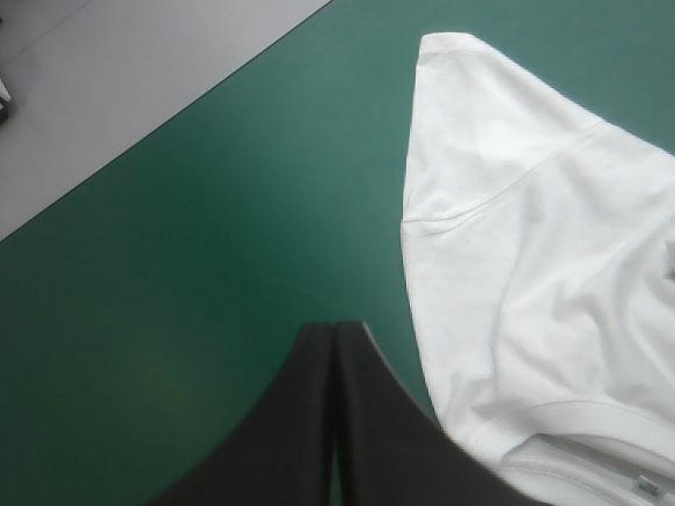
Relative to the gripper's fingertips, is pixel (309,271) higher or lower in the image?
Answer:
higher
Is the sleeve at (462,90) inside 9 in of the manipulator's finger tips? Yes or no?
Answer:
no
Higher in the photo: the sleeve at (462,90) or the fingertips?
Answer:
the sleeve at (462,90)
